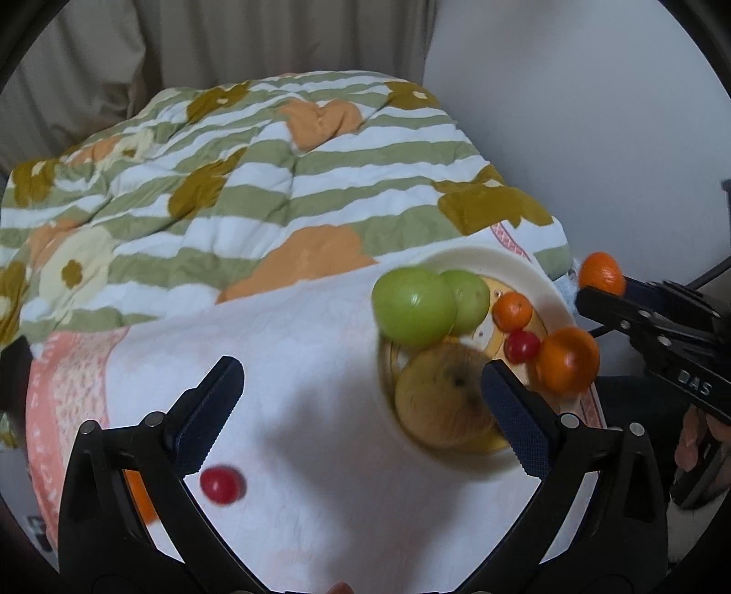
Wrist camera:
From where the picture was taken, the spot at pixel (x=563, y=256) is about 43 cm away.
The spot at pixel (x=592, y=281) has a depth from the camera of 13 cm.
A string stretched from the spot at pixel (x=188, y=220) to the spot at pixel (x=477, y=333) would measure 56 cm.
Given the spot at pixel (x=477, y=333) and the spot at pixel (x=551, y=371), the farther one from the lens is the spot at pixel (x=477, y=333).
